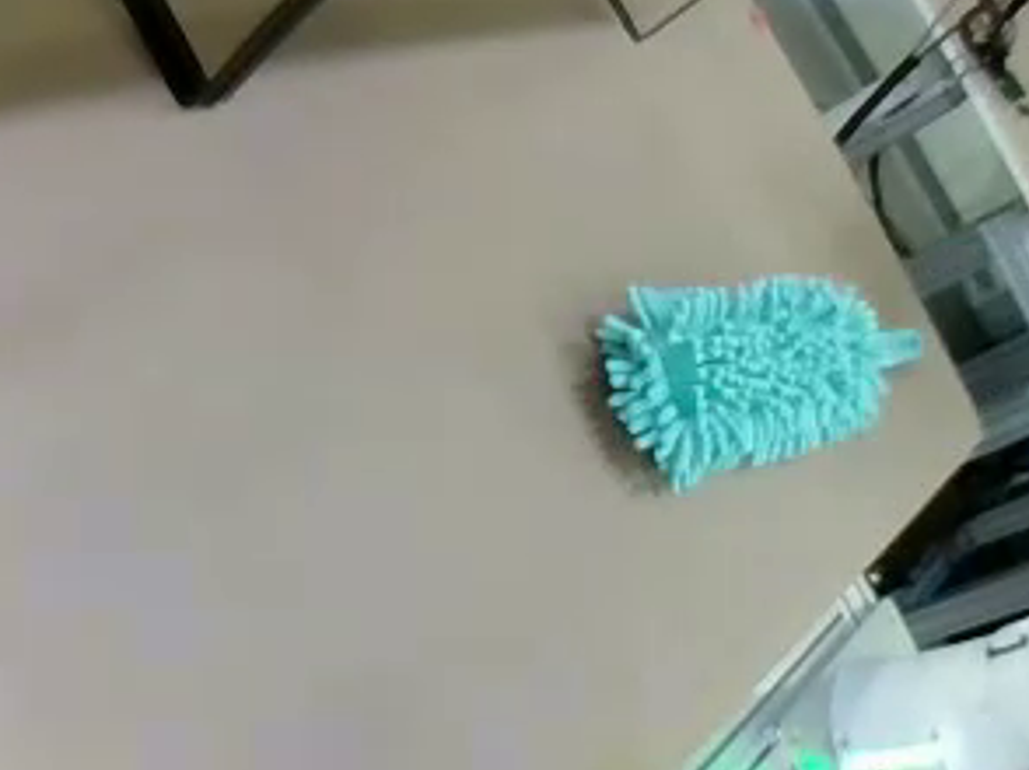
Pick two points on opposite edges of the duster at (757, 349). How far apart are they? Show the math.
Physical size ≈ 11.2 cm
Opposite edges: (752, 282), (766, 464)
Size in pixels = √((766 - 752)² + (464 - 282)²) = 183 px
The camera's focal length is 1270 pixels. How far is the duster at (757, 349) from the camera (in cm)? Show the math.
Distance from the camera = focal length · physical size / size in pixels = 1270 · 11.2 / 183 = 77.7 cm
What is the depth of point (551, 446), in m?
0.656
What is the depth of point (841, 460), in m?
0.849
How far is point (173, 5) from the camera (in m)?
0.576
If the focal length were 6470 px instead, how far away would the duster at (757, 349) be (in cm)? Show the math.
Distance from the camera = focal length · physical size / size in pixels = 6470 · 11.2 / 183 = 396.0 cm
